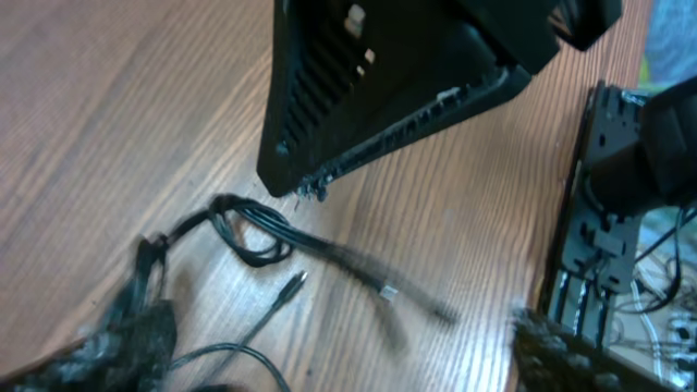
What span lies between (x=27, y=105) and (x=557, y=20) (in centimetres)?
44.4

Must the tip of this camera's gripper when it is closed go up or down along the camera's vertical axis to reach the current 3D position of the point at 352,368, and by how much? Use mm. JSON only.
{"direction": "down", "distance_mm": 111}

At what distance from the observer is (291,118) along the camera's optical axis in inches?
4.22

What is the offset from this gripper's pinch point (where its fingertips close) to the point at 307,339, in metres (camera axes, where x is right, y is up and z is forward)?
(-0.035, -0.088, 0.205)

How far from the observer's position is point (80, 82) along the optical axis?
1.164 ft

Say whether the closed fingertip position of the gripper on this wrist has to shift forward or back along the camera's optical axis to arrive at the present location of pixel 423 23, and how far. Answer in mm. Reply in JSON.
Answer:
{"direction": "back", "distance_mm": 28}

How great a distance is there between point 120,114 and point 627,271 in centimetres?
51.1

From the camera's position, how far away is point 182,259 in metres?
0.309

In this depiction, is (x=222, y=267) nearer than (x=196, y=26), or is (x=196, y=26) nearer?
(x=222, y=267)

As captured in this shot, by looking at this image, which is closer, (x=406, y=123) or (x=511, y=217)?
(x=406, y=123)

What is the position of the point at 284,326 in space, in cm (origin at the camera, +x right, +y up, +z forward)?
(-5.5, -11.1, 30.2)

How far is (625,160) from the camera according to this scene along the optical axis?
0.297 meters

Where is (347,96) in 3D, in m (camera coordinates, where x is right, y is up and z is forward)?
(0.000, 0.025, 0.087)

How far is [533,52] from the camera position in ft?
0.266

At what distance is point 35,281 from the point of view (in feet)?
0.947

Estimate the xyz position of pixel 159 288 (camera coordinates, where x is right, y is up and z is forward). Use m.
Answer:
(-0.162, -0.078, 0.299)

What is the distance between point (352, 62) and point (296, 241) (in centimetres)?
25.3

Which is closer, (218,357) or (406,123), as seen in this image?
(406,123)

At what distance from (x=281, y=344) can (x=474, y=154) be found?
272mm

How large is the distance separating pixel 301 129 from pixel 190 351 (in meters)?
0.258

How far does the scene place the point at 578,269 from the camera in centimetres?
32.8

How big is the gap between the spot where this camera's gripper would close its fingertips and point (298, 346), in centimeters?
22.6

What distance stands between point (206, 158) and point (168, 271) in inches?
4.37

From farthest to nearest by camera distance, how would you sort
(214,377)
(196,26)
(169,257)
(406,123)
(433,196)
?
(196,26) → (433,196) → (169,257) → (214,377) → (406,123)

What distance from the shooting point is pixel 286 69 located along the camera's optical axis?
0.332 feet

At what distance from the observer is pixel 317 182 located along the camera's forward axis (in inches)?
4.42

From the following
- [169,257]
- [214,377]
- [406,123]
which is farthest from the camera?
[169,257]
